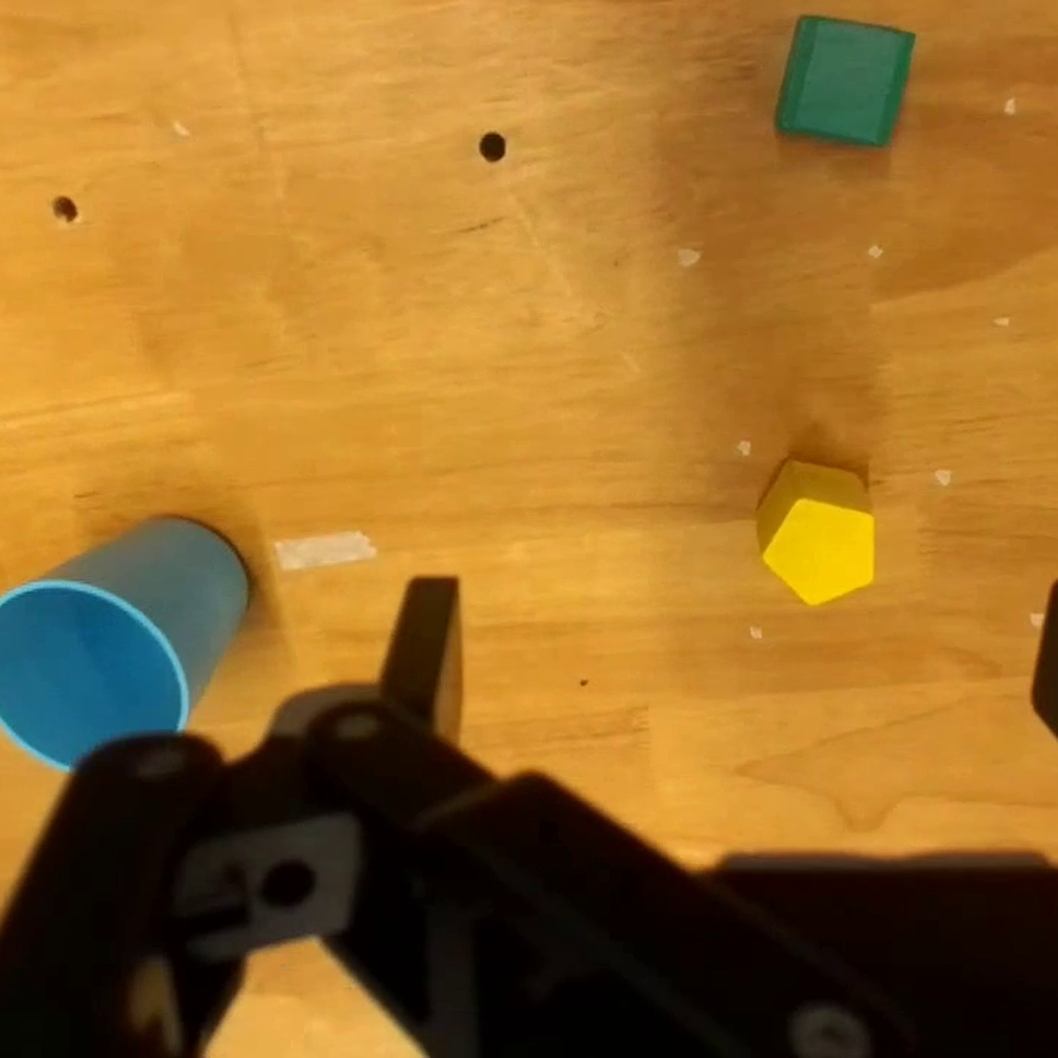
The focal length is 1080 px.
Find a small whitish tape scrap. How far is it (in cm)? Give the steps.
Position in the image: (325, 550)
Edge pixels: (276, 557), (372, 544)
Apparent span = sqrt((372 - 276)^2 + (557 - 544)^2) = 97 px
True span: about 4.0 cm
Depth = focal length * true span / apparent span = 1080 * 4.0 / 97 = 44.5 cm
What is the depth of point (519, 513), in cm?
41.6
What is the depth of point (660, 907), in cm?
8.1
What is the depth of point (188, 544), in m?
0.41
